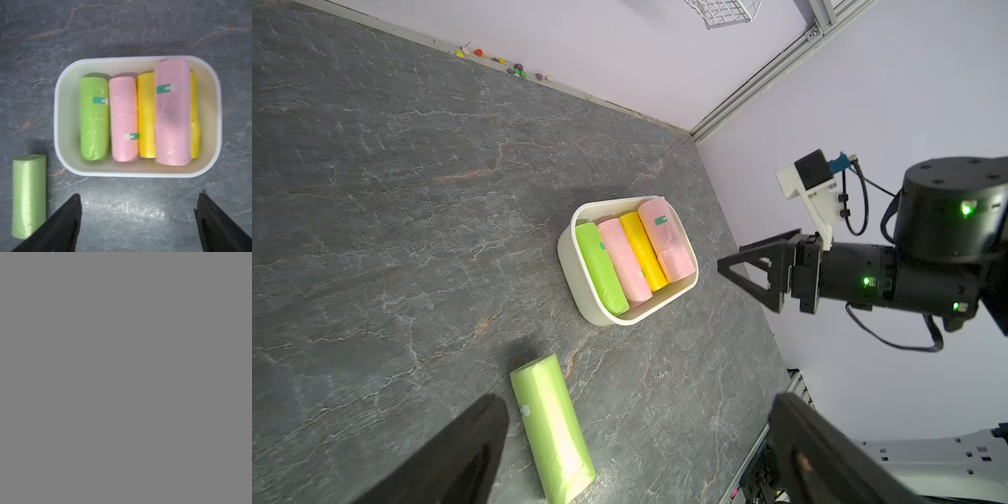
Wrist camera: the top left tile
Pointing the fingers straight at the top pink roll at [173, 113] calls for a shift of 4 centimetres to the right and 2 centimetres up.
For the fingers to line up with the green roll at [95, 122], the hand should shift 7 centimetres to the left.
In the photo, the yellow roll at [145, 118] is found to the right of the gripper.
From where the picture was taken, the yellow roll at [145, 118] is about 22 centimetres away.
